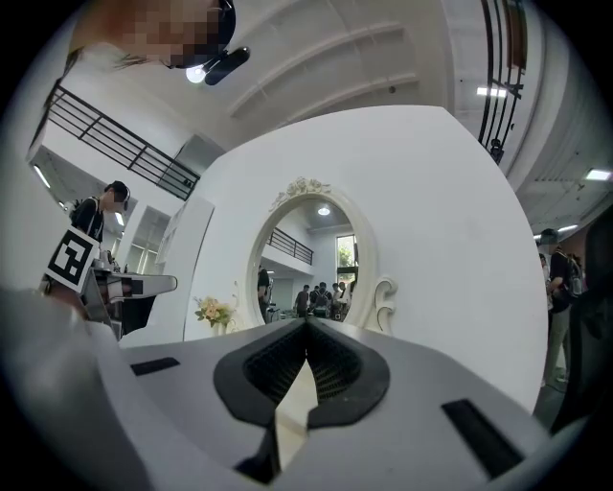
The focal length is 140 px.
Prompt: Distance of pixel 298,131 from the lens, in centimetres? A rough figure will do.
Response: Roughly 94 centimetres from the viewpoint.

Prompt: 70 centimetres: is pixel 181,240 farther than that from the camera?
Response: yes

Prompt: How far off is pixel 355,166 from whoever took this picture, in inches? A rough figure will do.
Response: Its depth is about 21 inches.

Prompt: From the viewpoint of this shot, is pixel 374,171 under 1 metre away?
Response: yes

